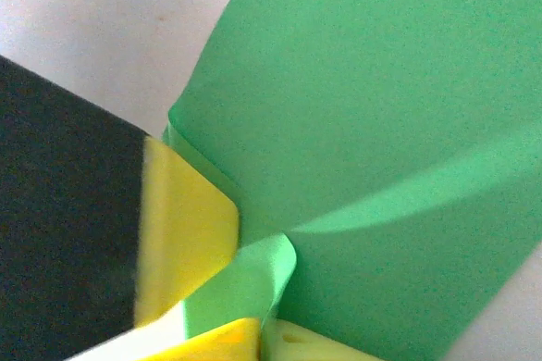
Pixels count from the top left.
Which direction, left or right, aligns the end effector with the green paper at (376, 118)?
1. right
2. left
1
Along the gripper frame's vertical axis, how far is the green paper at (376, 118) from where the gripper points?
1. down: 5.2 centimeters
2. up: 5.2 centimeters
2
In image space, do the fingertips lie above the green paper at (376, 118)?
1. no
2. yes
1
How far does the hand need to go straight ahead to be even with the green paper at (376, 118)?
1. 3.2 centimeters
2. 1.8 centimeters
2
